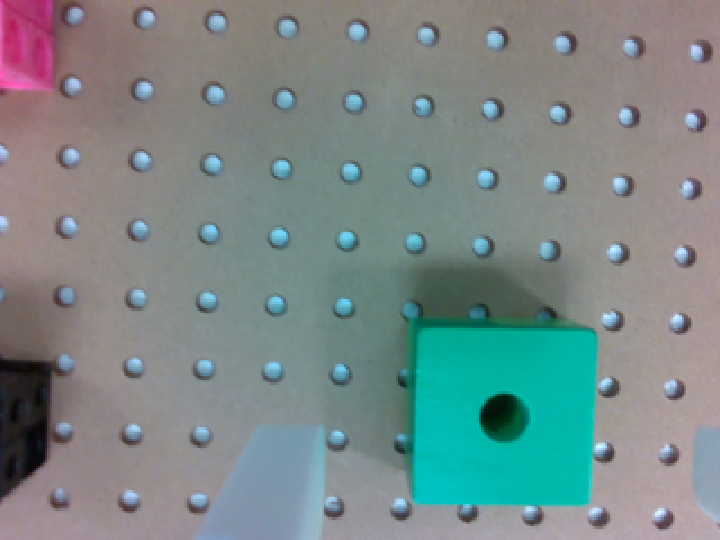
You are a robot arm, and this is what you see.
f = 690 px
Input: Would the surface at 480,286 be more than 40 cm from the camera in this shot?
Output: No.
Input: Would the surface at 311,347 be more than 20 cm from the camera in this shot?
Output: Yes.
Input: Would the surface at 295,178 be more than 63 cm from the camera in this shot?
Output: No.
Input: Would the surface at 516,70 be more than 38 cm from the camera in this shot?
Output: No.
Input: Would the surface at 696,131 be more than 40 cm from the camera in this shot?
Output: No.
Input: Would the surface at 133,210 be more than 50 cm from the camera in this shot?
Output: No.
